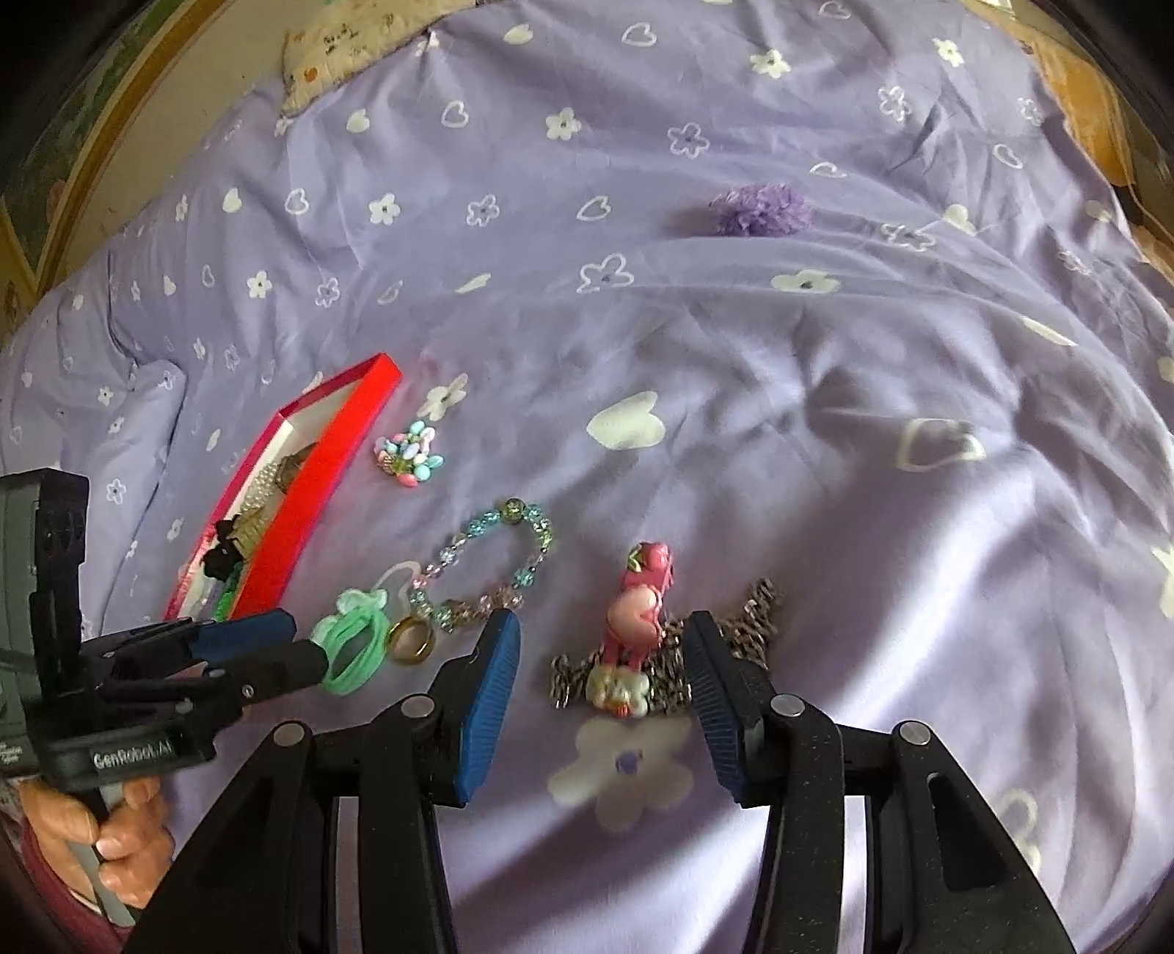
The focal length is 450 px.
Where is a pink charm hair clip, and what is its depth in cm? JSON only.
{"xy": [617, 687], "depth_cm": 12.9}
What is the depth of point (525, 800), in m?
0.11
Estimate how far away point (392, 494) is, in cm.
24.6
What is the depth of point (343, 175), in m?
0.40
